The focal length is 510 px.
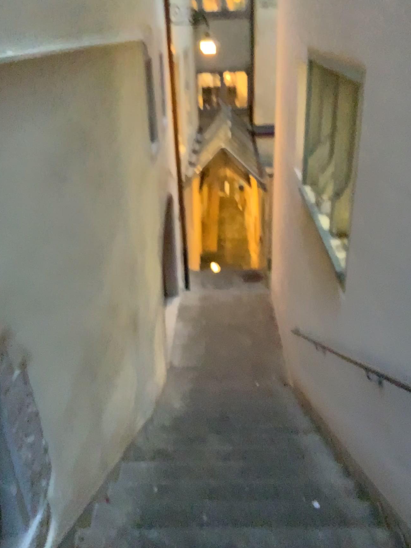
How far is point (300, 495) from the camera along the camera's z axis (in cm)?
305

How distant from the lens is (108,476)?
340 centimetres

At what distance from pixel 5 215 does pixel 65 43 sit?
115 cm

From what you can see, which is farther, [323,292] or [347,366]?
[323,292]

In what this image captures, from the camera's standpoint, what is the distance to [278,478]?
3.33 meters

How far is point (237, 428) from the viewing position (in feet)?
14.8

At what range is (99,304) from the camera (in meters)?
3.10

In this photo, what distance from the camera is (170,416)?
4.91 m

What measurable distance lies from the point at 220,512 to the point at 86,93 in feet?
8.01

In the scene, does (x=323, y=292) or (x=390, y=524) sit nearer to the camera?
(x=390, y=524)

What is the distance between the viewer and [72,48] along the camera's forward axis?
2631 millimetres

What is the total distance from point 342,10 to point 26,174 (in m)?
2.44

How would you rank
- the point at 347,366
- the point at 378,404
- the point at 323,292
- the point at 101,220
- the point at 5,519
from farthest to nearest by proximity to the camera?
the point at 323,292, the point at 347,366, the point at 101,220, the point at 378,404, the point at 5,519

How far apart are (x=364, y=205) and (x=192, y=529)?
2007 mm

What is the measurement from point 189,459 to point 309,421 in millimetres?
1411

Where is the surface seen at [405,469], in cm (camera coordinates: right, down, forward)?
(93, 91, 236)

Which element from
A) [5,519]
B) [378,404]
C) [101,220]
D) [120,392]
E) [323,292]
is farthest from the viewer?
[323,292]

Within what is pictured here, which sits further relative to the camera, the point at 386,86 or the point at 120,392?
the point at 120,392

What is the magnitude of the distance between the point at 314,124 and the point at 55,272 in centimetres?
303

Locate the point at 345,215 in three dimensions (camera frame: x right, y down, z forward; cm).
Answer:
(112, -47, 410)

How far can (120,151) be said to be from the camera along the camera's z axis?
3945 millimetres

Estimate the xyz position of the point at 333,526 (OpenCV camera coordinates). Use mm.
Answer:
(663, 1310, 2639)

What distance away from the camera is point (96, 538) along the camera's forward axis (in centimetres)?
252
